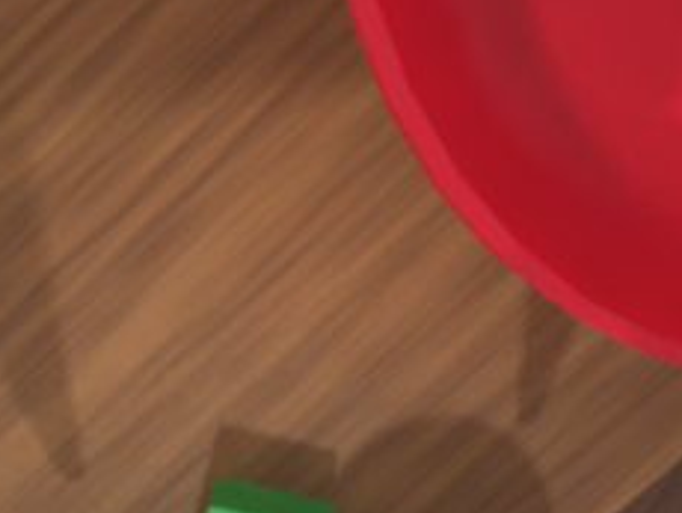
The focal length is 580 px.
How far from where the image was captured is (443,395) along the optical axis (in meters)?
0.136

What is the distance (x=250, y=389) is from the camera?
13.2 centimetres

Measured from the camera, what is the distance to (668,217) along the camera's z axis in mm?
126

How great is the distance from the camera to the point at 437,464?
0.136m

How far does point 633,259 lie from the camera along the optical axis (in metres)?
0.117

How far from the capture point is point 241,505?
12.1 cm

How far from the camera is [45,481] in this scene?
0.424 feet

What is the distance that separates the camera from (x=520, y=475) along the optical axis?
0.454 ft
